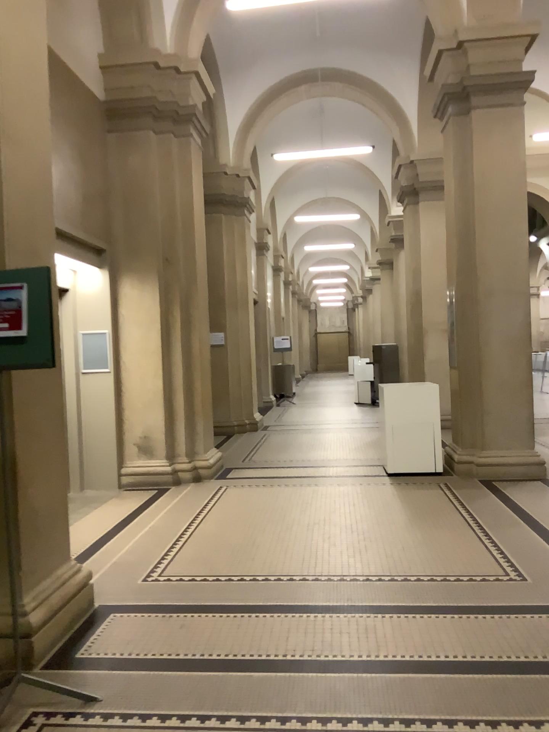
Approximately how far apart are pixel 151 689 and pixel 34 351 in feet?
5.00

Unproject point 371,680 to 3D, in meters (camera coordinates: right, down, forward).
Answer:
(0.41, 1.36, 2.61)

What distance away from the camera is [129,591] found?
3686 mm

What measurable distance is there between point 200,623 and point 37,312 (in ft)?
6.15

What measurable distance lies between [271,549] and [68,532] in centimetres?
144

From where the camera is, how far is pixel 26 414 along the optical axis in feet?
9.77

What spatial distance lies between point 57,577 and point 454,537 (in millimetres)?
2696

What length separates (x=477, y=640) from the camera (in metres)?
2.94

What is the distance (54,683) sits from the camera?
2.60 m

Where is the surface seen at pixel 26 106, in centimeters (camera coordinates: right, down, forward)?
(-123, -127, 298)

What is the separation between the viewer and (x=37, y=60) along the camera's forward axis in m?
3.07

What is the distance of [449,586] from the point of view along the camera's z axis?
3.58 metres

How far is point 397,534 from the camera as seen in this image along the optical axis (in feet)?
14.7

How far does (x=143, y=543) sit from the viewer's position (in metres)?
4.56

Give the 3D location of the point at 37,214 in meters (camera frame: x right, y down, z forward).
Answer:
(-1.22, -0.76, 3.10)

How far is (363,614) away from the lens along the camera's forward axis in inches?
129

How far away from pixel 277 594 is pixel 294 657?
2.42 feet
